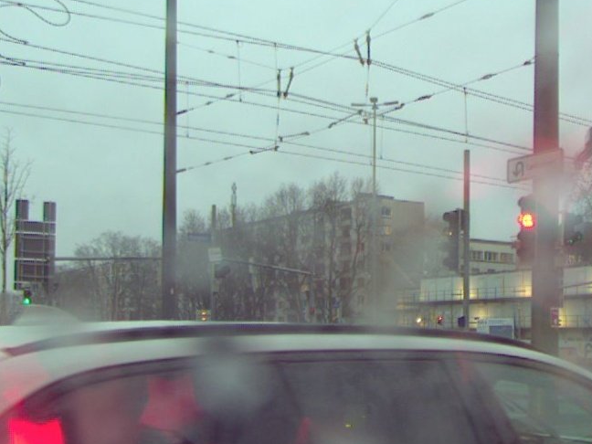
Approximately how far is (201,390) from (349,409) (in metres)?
0.51

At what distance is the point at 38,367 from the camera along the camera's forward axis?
6.68 ft

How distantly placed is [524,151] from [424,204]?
1856 mm

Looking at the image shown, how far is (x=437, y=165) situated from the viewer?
627 inches

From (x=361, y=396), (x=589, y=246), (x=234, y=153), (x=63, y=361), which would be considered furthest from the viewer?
(x=234, y=153)

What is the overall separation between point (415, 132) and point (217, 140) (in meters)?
8.88

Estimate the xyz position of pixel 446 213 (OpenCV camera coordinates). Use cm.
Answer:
(260, -13, 1604)

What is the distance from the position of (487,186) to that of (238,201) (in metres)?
9.36

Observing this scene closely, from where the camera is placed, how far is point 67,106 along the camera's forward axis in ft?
7.68

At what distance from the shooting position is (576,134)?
15.3 m

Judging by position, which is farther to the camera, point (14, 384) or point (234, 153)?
point (234, 153)

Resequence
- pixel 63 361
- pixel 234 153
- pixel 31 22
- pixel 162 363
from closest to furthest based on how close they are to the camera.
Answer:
pixel 31 22, pixel 63 361, pixel 162 363, pixel 234 153

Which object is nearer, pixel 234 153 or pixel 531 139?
pixel 531 139

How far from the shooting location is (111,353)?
84.6 inches

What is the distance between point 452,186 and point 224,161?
9025 millimetres

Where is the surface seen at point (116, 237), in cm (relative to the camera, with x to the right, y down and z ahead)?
(-50, 4, 247)

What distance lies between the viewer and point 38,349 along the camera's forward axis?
6.89ft

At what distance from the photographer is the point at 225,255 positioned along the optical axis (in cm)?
2380

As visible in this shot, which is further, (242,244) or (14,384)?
(242,244)

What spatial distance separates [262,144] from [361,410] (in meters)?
21.4

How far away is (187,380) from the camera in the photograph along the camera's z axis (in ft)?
7.63

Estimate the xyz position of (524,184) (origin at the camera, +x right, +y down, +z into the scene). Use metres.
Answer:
(3.83, -0.59, 15.58)

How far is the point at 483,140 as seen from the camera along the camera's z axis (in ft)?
52.0
